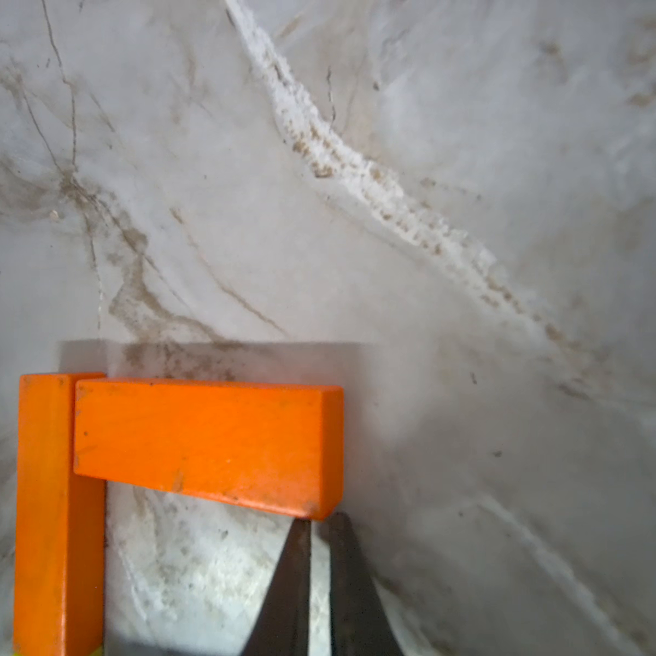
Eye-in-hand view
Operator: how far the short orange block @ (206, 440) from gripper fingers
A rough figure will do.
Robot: 0.04 m
